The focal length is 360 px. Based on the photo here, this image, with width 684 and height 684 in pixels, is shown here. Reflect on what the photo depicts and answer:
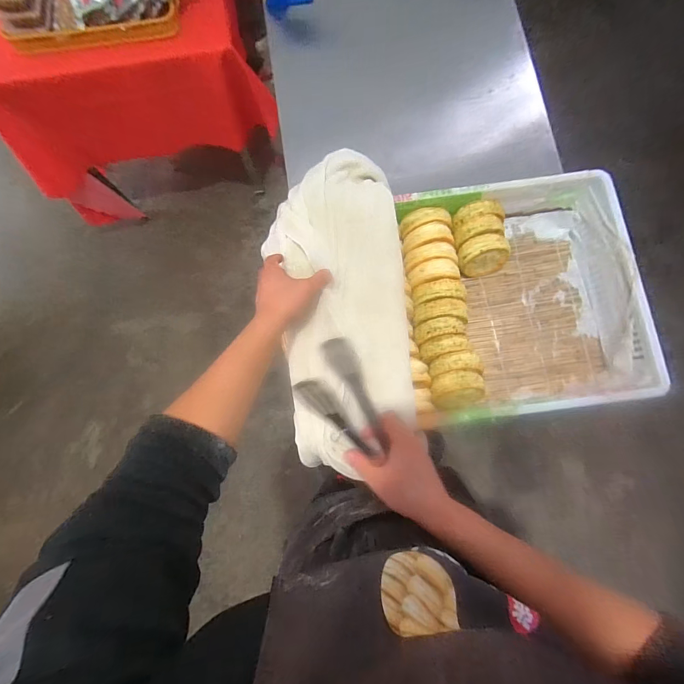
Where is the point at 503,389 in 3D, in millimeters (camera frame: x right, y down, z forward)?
(317, 93, 715)

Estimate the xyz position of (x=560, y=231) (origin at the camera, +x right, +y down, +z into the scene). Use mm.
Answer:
(457, -232, 762)

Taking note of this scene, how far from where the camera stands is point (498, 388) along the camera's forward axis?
71.8 centimetres

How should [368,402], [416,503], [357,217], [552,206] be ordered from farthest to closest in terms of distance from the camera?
1. [552,206]
2. [357,217]
3. [368,402]
4. [416,503]

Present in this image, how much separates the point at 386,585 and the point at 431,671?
8.7cm

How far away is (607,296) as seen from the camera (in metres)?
0.68

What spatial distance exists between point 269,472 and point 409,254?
112.2 cm

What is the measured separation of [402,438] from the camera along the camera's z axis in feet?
1.56

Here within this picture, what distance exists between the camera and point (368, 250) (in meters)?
0.62

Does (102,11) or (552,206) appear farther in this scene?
(102,11)

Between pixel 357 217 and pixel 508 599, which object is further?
pixel 357 217

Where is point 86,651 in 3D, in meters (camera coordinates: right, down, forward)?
(-0.144, 0.175, 0.206)

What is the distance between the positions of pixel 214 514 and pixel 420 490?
117.2cm

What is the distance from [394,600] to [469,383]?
1.231ft

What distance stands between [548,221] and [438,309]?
1.140ft

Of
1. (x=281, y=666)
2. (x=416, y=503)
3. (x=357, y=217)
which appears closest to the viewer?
(x=281, y=666)

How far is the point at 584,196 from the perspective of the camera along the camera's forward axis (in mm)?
703

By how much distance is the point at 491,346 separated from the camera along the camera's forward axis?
28.62 inches

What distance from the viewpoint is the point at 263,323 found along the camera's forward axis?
48.9cm

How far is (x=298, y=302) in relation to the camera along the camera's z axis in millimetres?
537

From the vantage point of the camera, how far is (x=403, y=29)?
0.94 metres

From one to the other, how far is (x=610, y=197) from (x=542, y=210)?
4.47 inches
